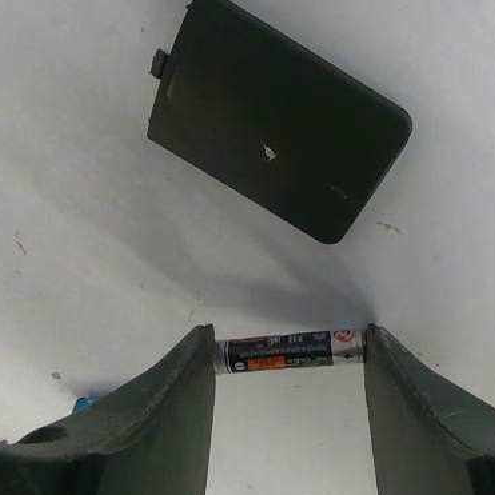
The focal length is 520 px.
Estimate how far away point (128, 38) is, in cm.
12.5
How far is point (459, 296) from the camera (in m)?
0.137
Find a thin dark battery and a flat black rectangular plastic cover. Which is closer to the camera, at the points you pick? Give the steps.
Thin dark battery: at (288, 351), depth ≈ 14.6 cm
Flat black rectangular plastic cover: at (278, 115), depth ≈ 11.9 cm
Compare the depths: 11.9 < 14.6
Answer: flat black rectangular plastic cover
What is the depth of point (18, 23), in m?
0.131
